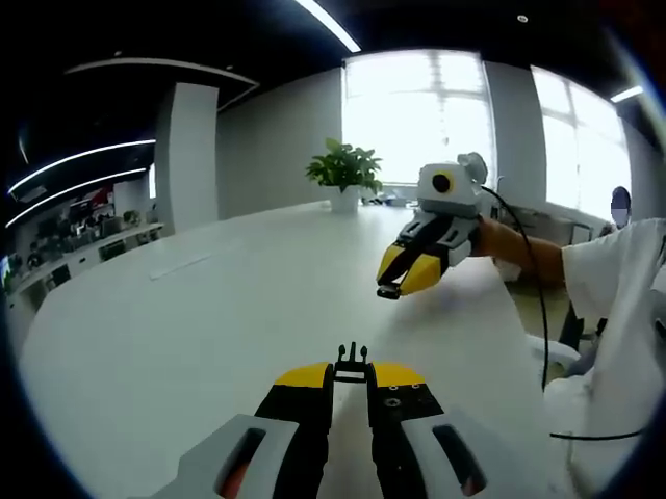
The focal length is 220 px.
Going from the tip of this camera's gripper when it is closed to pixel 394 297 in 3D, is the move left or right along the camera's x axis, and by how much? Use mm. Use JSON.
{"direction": "right", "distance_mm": 49}

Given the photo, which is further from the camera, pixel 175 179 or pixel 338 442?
pixel 175 179

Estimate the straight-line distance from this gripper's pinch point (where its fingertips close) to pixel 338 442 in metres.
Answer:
0.061

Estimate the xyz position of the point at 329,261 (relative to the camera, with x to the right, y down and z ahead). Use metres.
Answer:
(-0.023, -0.001, 0.386)

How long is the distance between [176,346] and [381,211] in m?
0.995

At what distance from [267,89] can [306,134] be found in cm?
108.0

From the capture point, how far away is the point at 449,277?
1.003ft

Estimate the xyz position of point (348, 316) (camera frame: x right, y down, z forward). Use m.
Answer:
(0.006, 0.057, 0.227)

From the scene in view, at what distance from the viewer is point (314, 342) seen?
187 mm

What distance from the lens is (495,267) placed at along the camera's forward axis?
0.327 metres

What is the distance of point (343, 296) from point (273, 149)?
2918mm

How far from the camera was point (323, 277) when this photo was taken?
1.068 feet

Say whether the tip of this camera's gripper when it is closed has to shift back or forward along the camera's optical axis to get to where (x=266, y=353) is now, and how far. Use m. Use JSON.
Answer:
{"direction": "forward", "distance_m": 0.047}

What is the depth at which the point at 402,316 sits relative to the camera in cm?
22.1

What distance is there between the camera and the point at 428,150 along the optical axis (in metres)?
1.992

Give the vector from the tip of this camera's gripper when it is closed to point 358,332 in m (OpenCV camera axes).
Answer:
(0.017, 0.015, 0.076)

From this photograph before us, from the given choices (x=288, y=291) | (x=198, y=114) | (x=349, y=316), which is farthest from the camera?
(x=198, y=114)

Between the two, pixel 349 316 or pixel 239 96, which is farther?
pixel 239 96

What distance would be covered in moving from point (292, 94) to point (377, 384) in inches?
122.86

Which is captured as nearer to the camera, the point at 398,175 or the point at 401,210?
the point at 401,210

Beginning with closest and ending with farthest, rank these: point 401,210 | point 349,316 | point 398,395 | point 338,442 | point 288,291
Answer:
1. point 398,395
2. point 338,442
3. point 349,316
4. point 288,291
5. point 401,210

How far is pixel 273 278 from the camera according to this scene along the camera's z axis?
32.5 centimetres

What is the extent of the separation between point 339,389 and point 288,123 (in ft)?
9.751

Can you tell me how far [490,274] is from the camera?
0.990 ft

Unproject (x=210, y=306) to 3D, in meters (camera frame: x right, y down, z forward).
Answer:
(-0.169, 0.056, 0.243)

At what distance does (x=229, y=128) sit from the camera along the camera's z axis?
2.734 meters

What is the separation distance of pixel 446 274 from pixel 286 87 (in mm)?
3117
